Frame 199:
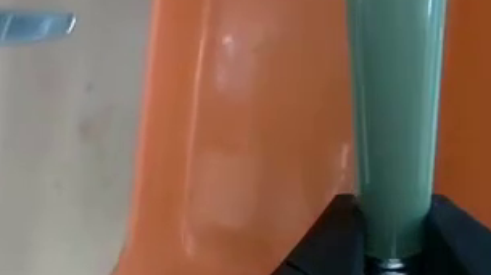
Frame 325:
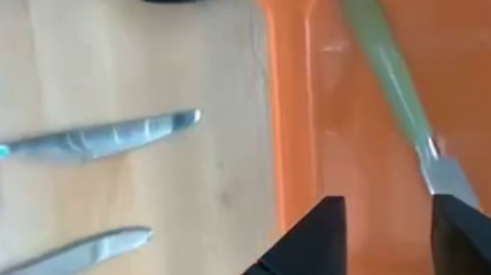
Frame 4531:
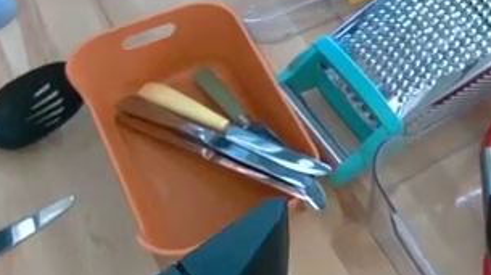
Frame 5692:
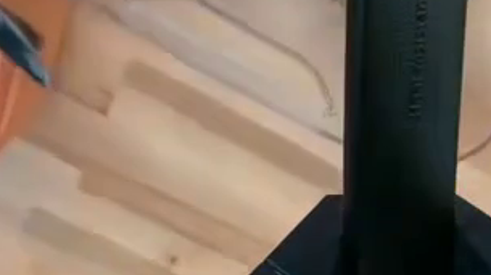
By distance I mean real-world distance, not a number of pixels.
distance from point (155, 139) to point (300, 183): 3.5 inches
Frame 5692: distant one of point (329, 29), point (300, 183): point (300, 183)
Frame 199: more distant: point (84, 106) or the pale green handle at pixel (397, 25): point (84, 106)
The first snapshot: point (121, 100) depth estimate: 10.1 inches
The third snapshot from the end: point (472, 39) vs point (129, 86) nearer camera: point (472, 39)
